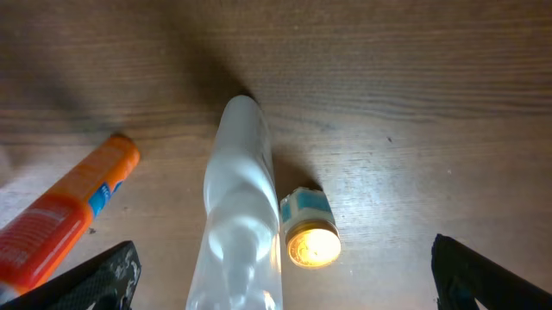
jaw tip to the white bottle at (236, 282) distance	1.4 cm
gap fingertips the orange tube at (40, 235)	10.5 cm
